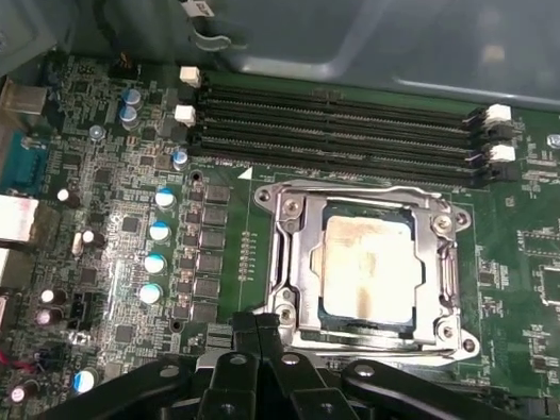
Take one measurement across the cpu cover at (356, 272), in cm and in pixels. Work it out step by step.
Actual size ~ 8.3 cm
Edge pixels: (269, 272), (457, 272)
Size in pixels = 457 - 269 = 188 px
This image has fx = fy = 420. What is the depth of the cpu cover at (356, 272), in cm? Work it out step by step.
Distance from the camera = focal length * actual size / size in pixels = 420 * 8.3 / 188 = 18.5 cm
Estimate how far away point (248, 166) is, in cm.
20.0
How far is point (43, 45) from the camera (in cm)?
15.7
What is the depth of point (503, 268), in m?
0.19
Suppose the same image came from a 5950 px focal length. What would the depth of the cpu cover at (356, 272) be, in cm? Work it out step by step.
Distance from the camera = focal length * actual size / size in pixels = 5950 * 8.3 / 188 = 262.7 cm
